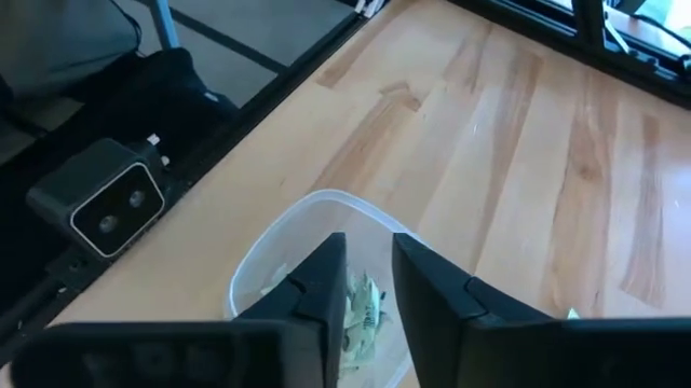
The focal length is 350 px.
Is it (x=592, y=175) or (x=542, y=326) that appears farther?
(x=592, y=175)

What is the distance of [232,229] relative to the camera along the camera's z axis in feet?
0.716

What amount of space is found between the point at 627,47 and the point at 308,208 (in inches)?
16.93

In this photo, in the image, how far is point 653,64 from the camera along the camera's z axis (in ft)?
1.253

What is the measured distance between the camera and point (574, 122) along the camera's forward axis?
1.123 ft

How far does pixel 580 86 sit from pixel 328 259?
16.36 inches

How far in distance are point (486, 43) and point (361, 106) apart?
19.8 centimetres

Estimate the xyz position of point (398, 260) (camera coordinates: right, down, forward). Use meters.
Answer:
(0.015, 0.018, 0.095)

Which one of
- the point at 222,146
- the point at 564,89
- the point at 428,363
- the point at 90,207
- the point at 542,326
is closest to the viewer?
the point at 542,326

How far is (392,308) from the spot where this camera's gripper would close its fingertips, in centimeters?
11.2

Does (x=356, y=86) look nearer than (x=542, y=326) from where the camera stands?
No

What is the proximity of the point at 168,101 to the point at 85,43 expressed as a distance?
117mm

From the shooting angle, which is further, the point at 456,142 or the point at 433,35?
the point at 433,35

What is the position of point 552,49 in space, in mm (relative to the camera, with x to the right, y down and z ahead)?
(247, -172, 413)

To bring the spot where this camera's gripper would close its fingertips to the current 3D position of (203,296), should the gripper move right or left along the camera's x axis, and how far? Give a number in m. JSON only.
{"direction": "left", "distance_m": 0.088}

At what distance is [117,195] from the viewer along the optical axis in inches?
6.74

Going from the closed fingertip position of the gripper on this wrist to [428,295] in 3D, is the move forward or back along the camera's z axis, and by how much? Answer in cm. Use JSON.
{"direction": "back", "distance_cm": 3.4}

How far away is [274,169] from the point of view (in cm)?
24.9

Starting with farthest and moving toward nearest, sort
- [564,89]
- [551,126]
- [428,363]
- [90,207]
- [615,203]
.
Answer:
[564,89]
[551,126]
[615,203]
[90,207]
[428,363]

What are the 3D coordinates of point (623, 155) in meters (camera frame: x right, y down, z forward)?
(0.262, -0.036, 0.327)

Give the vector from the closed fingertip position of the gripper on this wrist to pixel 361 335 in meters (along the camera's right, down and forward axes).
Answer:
(-0.002, 0.052, 0.064)

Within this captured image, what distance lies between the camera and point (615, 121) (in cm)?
35.5

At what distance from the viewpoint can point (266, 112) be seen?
0.277 m

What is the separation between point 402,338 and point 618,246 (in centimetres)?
19.2

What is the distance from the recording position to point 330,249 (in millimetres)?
92

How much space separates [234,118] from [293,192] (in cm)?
7.9

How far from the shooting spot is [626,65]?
388 millimetres
